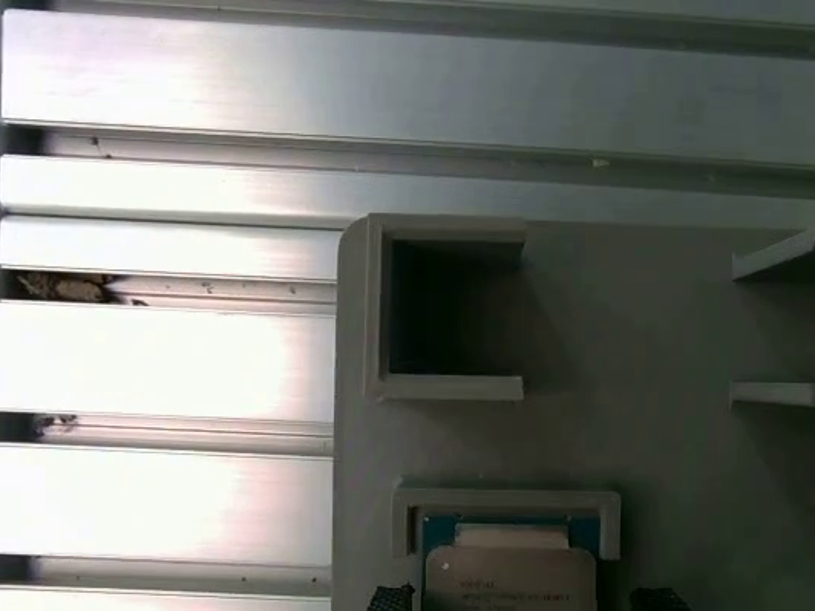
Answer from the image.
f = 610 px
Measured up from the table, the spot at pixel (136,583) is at 0 inches.
